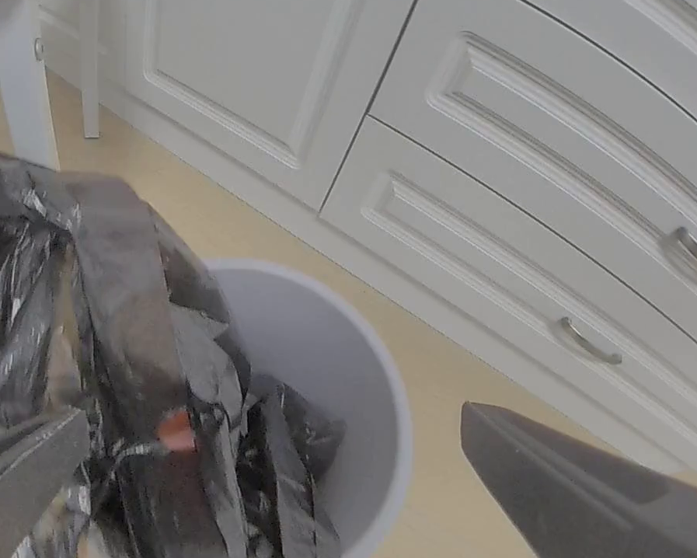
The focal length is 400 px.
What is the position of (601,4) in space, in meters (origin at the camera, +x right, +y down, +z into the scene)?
(0.224, -0.215, 0.270)

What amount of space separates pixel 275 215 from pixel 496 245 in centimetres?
32.8

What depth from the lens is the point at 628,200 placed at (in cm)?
37.4

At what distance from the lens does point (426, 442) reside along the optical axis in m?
0.54

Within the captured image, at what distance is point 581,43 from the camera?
0.30 meters

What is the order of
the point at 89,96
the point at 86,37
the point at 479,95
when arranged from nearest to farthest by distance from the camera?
the point at 479,95, the point at 86,37, the point at 89,96

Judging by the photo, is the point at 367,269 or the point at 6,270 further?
the point at 367,269

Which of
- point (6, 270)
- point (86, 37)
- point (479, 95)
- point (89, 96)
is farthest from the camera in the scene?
point (89, 96)

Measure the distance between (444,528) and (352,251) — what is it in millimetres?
393

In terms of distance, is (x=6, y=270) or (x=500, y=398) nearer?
(x=6, y=270)

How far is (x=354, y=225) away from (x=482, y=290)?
0.630ft

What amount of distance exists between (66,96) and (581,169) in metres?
0.85

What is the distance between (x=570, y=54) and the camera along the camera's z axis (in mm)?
309

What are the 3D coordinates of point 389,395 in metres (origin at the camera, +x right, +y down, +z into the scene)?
(0.030, 0.083, 0.290)

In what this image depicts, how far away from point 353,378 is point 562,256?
0.962 feet

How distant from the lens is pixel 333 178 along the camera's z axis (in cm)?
51.6

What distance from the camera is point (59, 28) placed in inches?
20.57

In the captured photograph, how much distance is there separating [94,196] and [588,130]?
1.342 feet

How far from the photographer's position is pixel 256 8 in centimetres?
38.9

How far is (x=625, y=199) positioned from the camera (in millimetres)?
375

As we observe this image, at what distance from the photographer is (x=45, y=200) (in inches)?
5.02

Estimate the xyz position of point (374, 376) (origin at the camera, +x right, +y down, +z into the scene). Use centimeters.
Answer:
(2.0, 7.2, 30.3)
